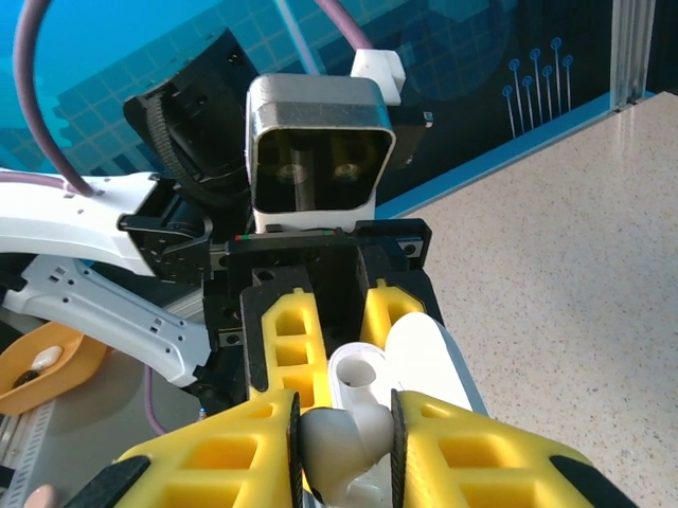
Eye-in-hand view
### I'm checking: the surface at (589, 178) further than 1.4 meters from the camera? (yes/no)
No.

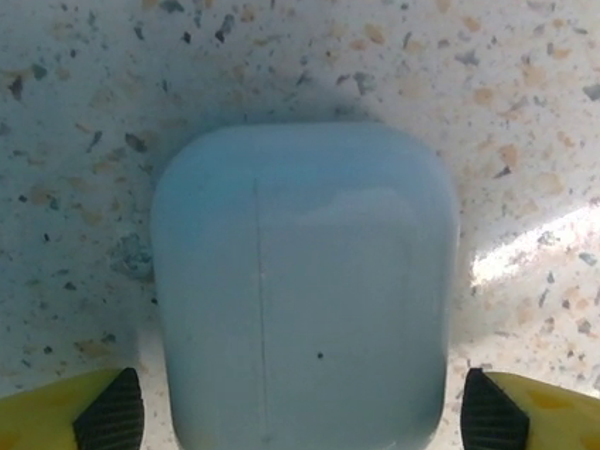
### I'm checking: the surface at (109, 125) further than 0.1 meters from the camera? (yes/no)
No.

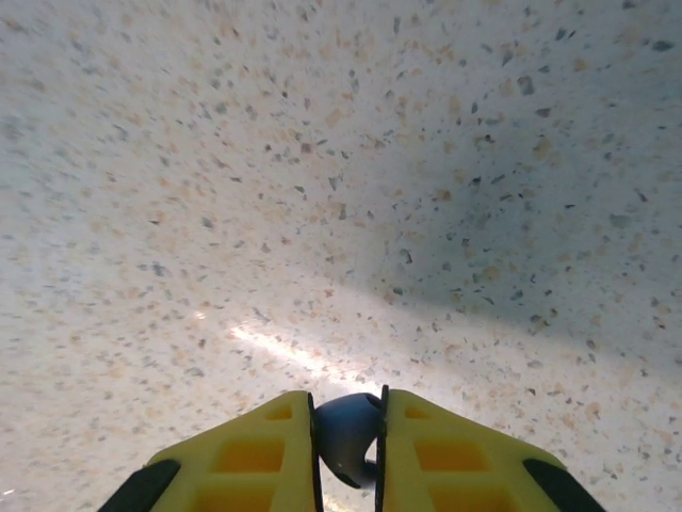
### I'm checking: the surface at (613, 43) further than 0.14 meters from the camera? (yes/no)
No.

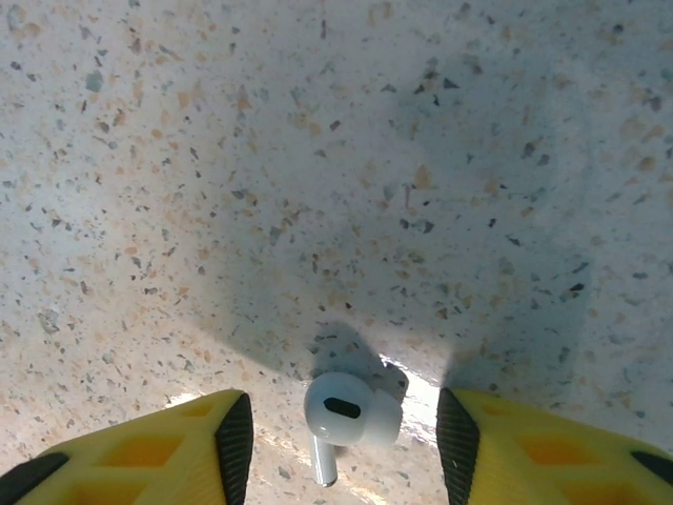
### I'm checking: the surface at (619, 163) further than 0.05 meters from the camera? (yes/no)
Yes.

